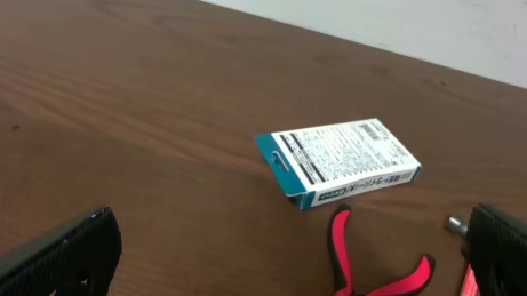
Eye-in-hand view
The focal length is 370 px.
Is the gripper to the left of the pliers @ <405, 288> in the image?
Yes
Up or down from the gripper's aim in the wrist cam: how far to the pliers @ <405, 288>?
0.16 metres down
From the tips of the fingers, how far is it to the box @ <333, 160>?
0.24 metres
